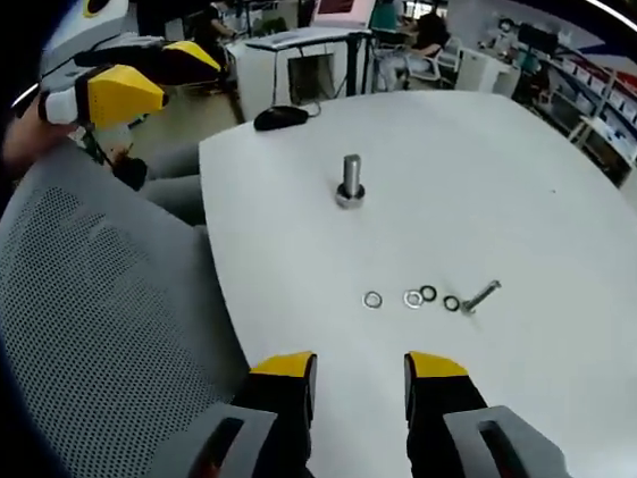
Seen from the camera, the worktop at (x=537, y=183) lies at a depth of 31.4 centimeters.
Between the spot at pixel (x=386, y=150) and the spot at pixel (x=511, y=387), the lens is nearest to the spot at pixel (x=511, y=387).
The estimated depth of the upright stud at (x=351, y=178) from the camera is 26.2 centimeters.
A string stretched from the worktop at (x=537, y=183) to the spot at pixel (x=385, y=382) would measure 46.2 centimeters.
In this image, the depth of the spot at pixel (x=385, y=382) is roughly 17.0 centimeters.
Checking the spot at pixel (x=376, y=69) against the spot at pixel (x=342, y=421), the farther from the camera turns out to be the spot at pixel (x=376, y=69).
